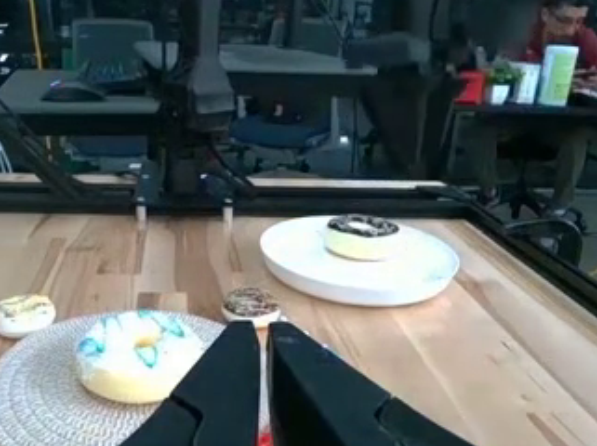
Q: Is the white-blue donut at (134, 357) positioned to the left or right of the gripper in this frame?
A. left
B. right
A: A.
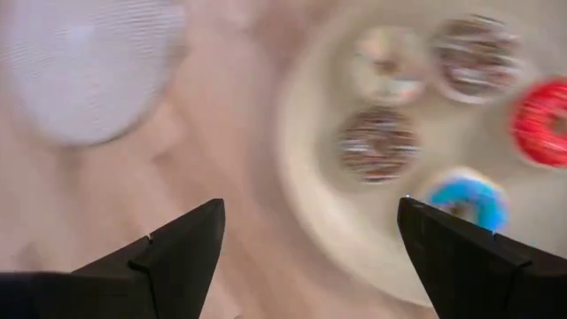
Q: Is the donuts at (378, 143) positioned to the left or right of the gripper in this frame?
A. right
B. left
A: A.
